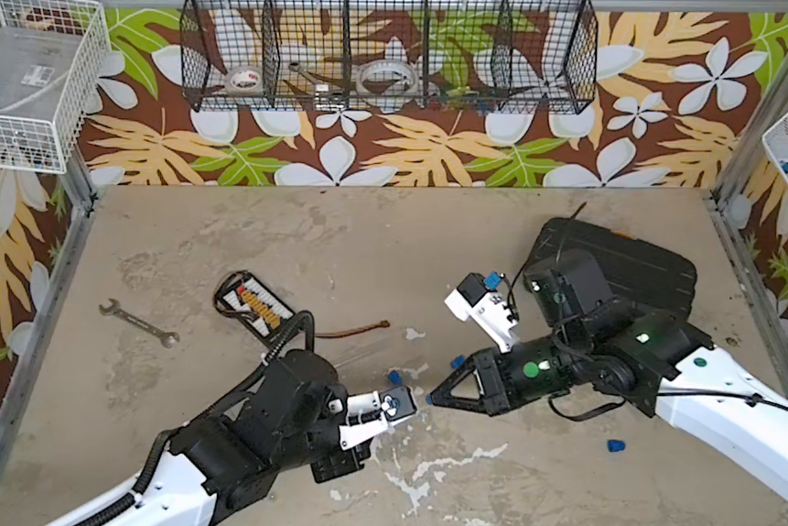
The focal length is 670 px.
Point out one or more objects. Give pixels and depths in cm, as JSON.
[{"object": "silver open-end wrench", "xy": [168, 338], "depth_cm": 102.9}, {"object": "black battery charging board", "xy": [241, 293], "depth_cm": 106.2}]
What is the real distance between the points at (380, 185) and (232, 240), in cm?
29.8
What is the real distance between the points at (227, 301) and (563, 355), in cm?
58.5
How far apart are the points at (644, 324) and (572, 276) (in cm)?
7.4
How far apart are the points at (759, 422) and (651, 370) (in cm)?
8.3
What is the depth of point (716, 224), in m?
1.219
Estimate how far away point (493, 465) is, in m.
0.912
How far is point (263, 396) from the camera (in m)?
0.619
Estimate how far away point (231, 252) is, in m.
1.141
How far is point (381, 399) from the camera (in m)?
0.688
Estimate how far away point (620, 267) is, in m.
1.045
